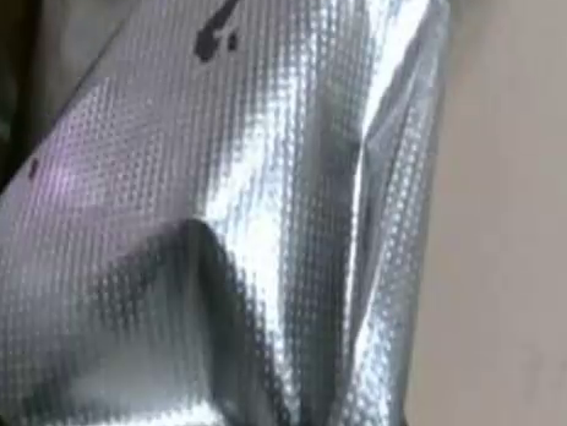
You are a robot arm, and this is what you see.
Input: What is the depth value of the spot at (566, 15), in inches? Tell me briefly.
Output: Maybe 16.6 inches.
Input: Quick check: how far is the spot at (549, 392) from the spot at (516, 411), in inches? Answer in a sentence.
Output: My estimate is 1.3 inches.
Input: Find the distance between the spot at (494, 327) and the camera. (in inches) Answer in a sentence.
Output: I'd say 20.6 inches.
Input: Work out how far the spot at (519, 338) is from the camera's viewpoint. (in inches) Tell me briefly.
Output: 20.4 inches, roughly.
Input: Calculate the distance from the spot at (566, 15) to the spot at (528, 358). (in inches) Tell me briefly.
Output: Estimated: 8.6 inches.
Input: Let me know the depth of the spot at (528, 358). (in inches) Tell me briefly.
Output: Around 20.5 inches.
